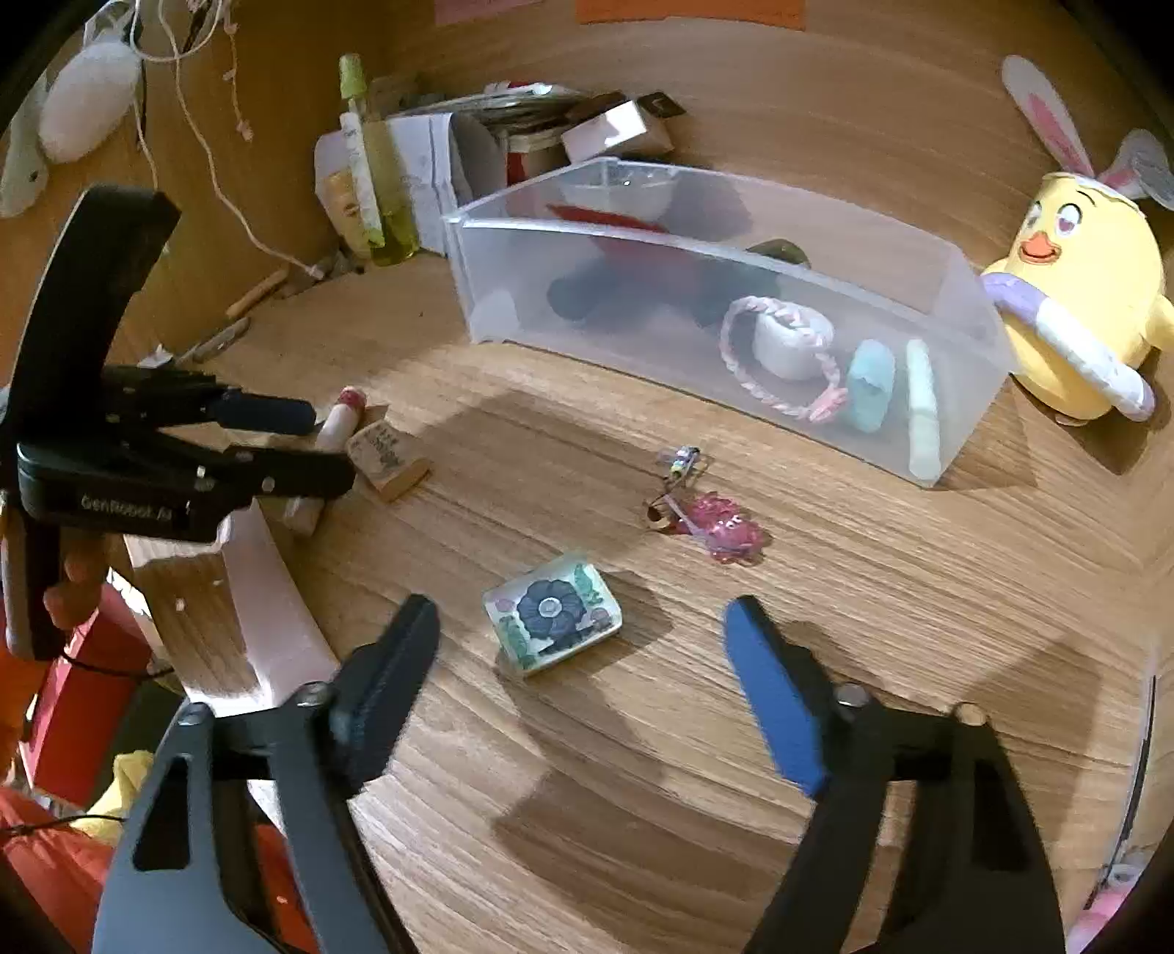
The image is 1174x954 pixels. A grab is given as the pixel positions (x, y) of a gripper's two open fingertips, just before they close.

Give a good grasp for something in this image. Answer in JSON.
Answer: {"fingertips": [[468, 658], [637, 580]]}

